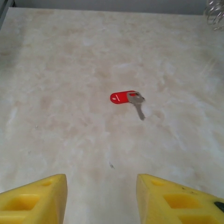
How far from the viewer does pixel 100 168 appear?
0.209 meters

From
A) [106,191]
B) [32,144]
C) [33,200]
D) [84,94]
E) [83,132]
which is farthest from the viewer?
[84,94]

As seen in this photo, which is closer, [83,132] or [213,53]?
[83,132]

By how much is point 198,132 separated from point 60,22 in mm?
377

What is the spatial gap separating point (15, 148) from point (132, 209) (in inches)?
5.81

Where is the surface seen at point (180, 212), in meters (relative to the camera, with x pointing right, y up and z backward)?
(0.022, -0.032, -0.059)

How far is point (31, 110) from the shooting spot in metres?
0.246

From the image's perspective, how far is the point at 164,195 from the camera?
7.0 cm

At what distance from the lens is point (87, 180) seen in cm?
19.8

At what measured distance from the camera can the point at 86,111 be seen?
260mm

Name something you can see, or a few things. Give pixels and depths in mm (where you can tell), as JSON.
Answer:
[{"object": "silvery-grey metal keyring", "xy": [222, 10]}, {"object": "thin silver blade", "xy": [138, 108], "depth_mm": 278}]

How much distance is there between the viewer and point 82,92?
0.283 metres

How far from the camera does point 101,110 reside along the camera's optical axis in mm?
266

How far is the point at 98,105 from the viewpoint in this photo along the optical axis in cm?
27.1

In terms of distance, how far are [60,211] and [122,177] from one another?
0.133 meters

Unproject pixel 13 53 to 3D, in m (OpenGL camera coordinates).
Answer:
(-0.179, 0.106, -0.323)

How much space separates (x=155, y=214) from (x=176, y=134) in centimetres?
20.6

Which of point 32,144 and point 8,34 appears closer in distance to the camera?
point 32,144
